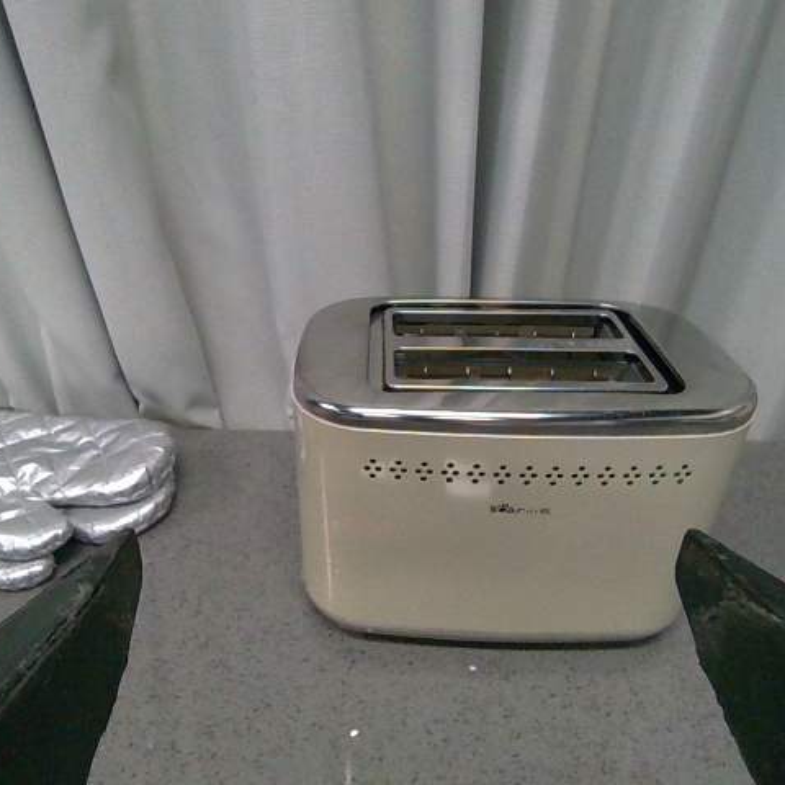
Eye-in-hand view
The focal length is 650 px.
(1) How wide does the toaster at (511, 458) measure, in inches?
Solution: I'd say 9.0 inches.
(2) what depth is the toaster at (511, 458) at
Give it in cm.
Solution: The toaster at (511, 458) sits about 32.6 centimetres away.
